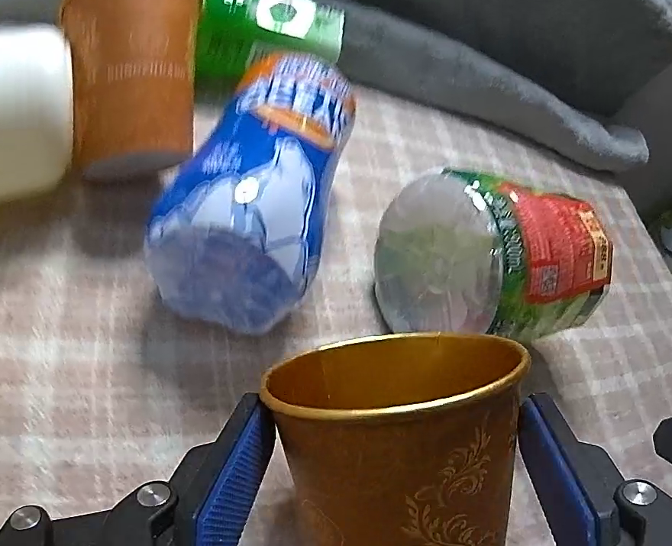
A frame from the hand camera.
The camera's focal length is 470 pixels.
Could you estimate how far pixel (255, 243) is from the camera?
Roughly 5.7 inches from the viewpoint.
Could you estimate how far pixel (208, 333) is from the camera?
Roughly 7.4 inches from the viewpoint.
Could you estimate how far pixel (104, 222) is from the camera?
Roughly 7.7 inches from the viewpoint.
